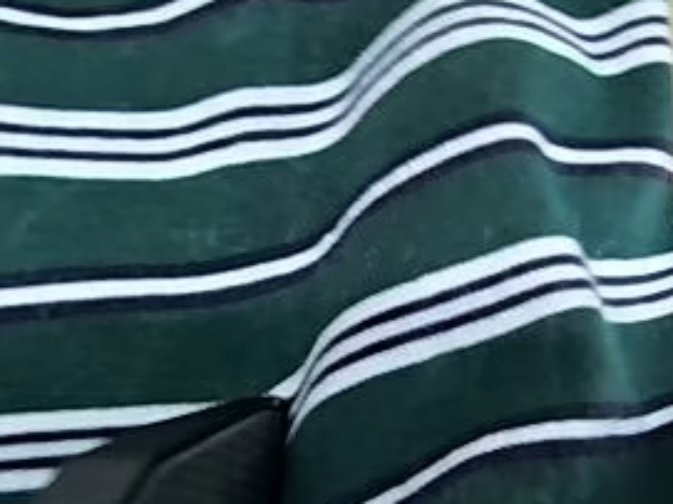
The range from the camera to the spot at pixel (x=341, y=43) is 5.7 inches.
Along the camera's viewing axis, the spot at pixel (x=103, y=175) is 5.1 inches out.
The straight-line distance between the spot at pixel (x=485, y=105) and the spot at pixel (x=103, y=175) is 2.4 inches.
